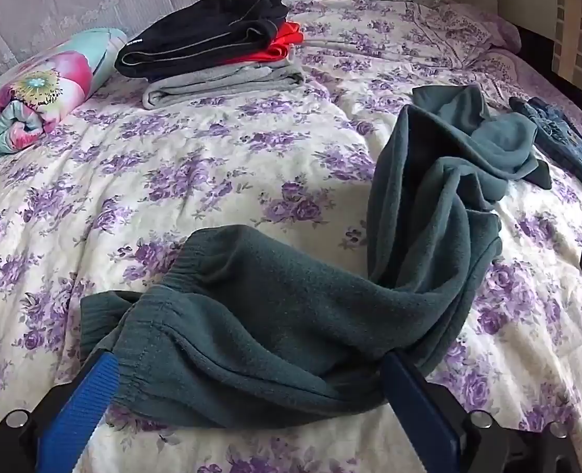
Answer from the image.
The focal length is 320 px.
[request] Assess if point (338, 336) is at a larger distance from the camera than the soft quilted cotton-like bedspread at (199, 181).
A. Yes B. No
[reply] B.
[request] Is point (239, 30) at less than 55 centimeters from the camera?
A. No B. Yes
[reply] B.
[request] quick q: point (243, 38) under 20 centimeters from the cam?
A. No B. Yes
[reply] A.
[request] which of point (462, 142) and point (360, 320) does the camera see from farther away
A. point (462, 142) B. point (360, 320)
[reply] A.
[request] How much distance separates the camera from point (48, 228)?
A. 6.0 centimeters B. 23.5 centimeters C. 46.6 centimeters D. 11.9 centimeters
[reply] B.
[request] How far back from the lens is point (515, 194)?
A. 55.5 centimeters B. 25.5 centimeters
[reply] B.
